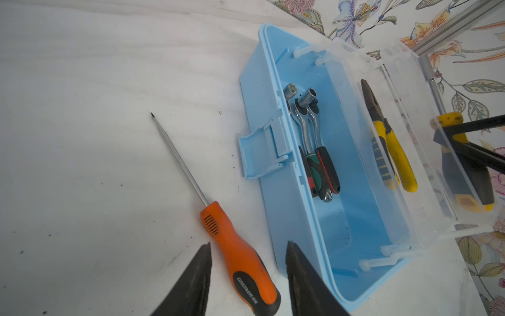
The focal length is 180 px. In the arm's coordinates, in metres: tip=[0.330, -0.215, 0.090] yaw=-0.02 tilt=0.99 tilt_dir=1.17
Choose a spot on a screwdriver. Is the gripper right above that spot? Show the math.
Screwdriver: pixel (255, 287)
Where the gripper would land: (203, 250)
Error right in the picture ≈ 0.038 m
Error up in the picture ≈ -0.026 m
Picture right, in the arm's axes = (cos(yaw), sin(yaw)) = (cos(-0.02), sin(-0.02)) = (1.000, -0.020)
Picture up, in the arm's axes = (-sin(yaw), cos(yaw)) = (0.020, 1.000)
Move = error right * picture right + error up * picture up = 0.038 * (1.000, -0.020) + (-0.026) * (0.020, 1.000) = (0.037, -0.027) m
Target = tip + move = (0.330, -0.215) + (0.037, -0.027) = (0.367, -0.242) m
Distance to move = sqrt(0.037^2 + (-0.027)^2) = 0.046 m
Lined up (within 0.02 m)? 0.046 >= 0.02, so no
